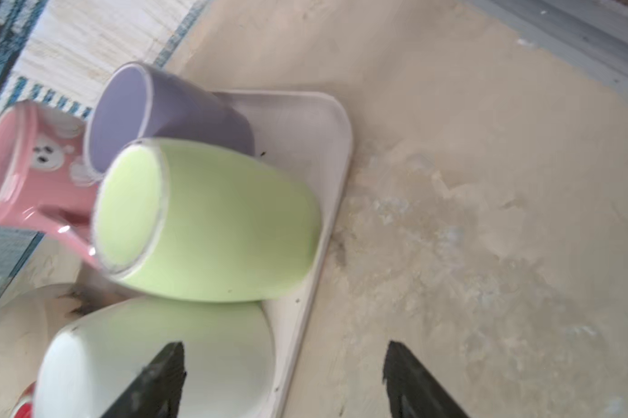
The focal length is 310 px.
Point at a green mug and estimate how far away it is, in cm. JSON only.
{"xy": [207, 224], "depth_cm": 12.6}
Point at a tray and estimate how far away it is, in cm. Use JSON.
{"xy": [300, 124], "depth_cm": 22.3}
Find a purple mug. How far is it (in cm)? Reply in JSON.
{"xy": [150, 103], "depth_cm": 17.2}
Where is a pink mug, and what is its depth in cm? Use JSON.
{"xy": [35, 182], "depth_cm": 19.4}
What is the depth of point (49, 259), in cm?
41.4
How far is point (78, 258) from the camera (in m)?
0.370
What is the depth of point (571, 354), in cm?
12.2
